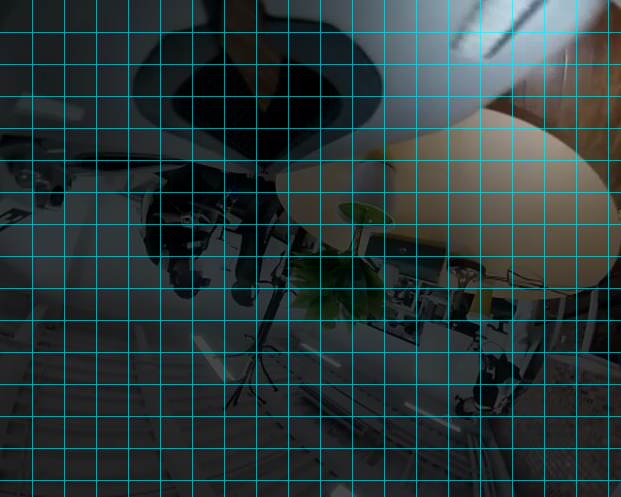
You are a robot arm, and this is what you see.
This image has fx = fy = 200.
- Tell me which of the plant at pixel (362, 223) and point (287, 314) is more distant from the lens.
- point (287, 314)
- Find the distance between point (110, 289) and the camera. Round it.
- 7ft
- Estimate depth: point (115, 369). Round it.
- 5ft
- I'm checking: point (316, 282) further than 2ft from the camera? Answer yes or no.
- no
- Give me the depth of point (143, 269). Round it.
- 9ft
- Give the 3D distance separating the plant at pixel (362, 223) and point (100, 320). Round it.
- 13ft
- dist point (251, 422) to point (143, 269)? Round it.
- 10ft
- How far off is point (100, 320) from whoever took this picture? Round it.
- 7ft
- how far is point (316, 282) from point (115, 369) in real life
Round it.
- 11ft
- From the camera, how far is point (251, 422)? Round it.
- 7ft
